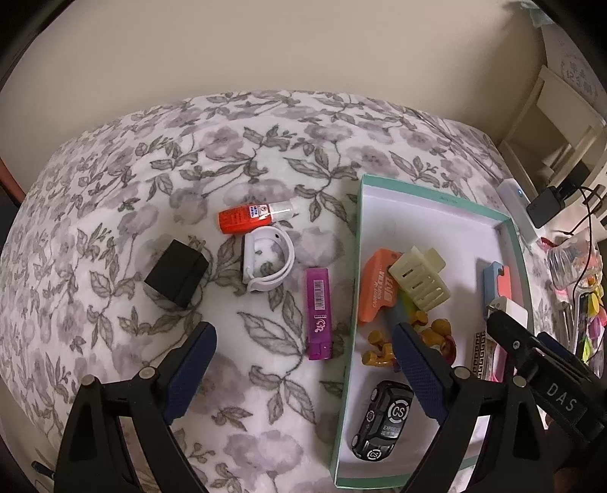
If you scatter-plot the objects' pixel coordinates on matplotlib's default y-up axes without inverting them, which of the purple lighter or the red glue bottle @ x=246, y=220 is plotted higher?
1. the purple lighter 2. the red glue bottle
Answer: 1
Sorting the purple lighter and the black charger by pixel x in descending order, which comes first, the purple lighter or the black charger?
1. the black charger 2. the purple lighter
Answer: 2
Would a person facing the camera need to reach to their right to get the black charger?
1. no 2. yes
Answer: 2
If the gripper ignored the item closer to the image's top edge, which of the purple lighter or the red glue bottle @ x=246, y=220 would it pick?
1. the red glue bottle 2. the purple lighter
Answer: 2
